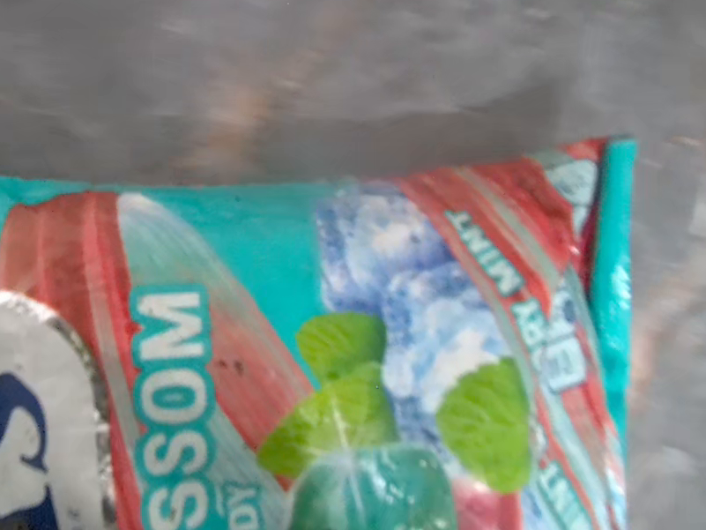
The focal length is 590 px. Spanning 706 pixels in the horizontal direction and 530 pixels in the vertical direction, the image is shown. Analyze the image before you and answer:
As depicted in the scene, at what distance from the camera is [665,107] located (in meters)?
0.16

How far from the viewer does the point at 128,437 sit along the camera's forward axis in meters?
0.07

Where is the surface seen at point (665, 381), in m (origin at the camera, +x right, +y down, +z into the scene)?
(0.071, 0.025, 0.175)

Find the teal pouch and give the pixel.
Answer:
(279, 332)

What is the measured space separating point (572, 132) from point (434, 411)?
0.08 m

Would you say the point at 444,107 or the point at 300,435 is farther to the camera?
the point at 444,107

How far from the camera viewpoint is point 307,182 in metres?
0.12

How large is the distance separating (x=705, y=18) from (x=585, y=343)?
0.09 meters

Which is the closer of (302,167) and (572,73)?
(302,167)

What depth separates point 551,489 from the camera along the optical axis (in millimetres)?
105

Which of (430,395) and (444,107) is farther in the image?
(444,107)

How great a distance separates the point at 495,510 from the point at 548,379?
20 mm

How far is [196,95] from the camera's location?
10.7 cm

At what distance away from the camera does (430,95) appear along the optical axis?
131 millimetres

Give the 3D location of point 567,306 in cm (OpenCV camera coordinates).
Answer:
(3.2, 0.6, 11.0)

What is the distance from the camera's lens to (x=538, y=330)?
0.344 ft

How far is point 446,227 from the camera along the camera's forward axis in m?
0.10

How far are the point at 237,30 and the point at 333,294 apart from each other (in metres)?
0.05
